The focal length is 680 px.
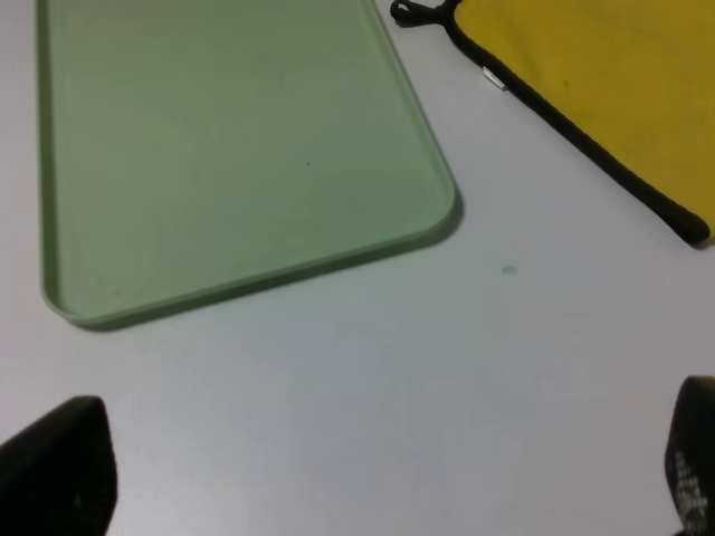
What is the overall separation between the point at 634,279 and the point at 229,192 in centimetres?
26.6

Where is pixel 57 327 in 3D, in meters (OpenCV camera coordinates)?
(-0.185, 0.033, 0.414)

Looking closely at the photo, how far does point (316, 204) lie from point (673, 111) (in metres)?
0.253

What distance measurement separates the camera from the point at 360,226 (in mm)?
442

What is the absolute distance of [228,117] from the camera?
0.497m

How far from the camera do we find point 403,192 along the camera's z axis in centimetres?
45.4

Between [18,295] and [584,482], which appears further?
[18,295]

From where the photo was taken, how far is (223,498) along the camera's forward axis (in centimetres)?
35.8

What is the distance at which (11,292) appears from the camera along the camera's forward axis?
16.88 inches

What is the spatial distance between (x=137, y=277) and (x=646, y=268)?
0.315 m

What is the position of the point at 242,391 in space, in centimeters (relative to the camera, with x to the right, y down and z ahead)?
(-6.9, 6.8, 38.8)

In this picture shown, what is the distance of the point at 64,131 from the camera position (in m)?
0.496

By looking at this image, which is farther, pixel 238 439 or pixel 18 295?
pixel 18 295

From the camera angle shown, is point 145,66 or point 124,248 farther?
point 145,66

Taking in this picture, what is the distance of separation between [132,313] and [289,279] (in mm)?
97

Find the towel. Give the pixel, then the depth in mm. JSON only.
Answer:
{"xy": [603, 79], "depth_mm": 486}

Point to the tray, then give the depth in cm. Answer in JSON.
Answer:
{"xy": [223, 145], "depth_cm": 48.3}

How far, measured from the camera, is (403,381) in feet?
1.270

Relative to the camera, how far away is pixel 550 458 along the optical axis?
0.361 m
